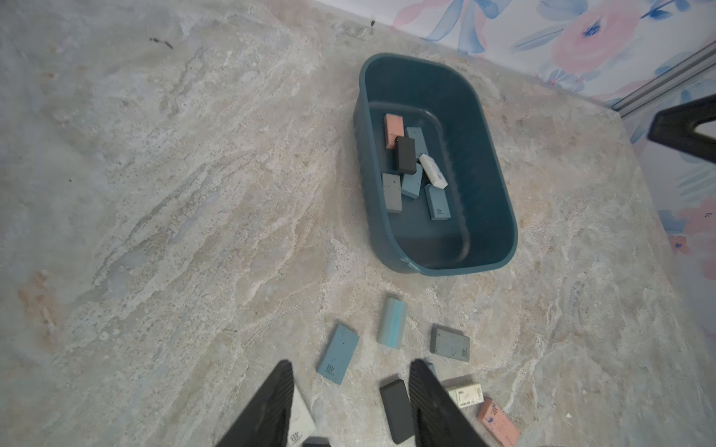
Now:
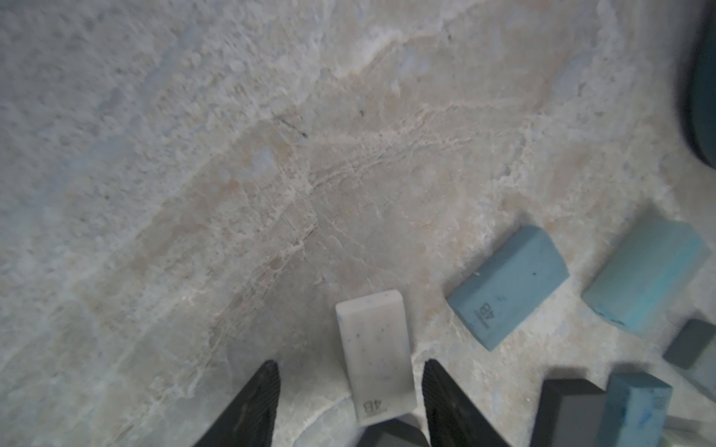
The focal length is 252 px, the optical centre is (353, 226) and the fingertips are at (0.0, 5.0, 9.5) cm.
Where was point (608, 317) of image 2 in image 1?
[394, 345]
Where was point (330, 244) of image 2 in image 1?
[257, 370]
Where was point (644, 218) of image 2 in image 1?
[387, 298]
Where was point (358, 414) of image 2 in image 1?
[289, 443]
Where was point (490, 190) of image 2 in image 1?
[317, 317]
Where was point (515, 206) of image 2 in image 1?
[330, 318]
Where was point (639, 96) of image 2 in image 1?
[360, 259]
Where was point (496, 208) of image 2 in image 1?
[323, 323]
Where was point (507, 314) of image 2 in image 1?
[339, 365]
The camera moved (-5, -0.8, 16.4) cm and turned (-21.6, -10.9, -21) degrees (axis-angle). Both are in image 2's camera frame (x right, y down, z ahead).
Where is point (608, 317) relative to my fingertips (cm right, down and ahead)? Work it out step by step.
Same point in image 1: (394, 345)
Lens distortion: small
With the camera's turn undone = (394, 345) rotated by (21.6, 10.9, 21) degrees = (411, 260)
Shift in x = 411 − 608 = -197 px
Pixels from centre = 411 − 353 = 58 px
Depth = (focal length × move right − pixels from centre × move ahead) / shift = (252 × (-5) − 58 × 16.4) / (-197) = (-1260 − 951.2) / (-197) = -2211.2 / (-197) = 11.2 cm
Right of the camera ≈ 11.5 cm
Down from the camera ≈ 3.8 cm
From the fingertips = (right, down, depth) − fingertips = (11.5, 3.8, 11.2) − (0.0, 5.0, 9.5) = (11.5, -1.2, 1.7) cm
Is that point where the fingertips would close? no
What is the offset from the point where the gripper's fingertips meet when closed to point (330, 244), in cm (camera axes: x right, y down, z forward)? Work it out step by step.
Same point in image 1: (257, 370)
Lens distortion: small, but non-square pixels can throw off triangulation
Depth by eye ≈ 9.3 cm
Right of the camera = (x − centre x) × depth / focal length = (330 − 353) × 9.3 / 252 = -0.8 cm
Down from the camera = (y − centre y) × depth / focal length = (244 − 226) × 9.3 / 252 = 0.7 cm
From the fingertips = (right, down, depth) − fingertips = (-0.8, 0.7, 9.3) − (0.0, 5.0, 9.5) = (-0.8, -4.3, -0.2) cm
Is that point where the fingertips would close? no
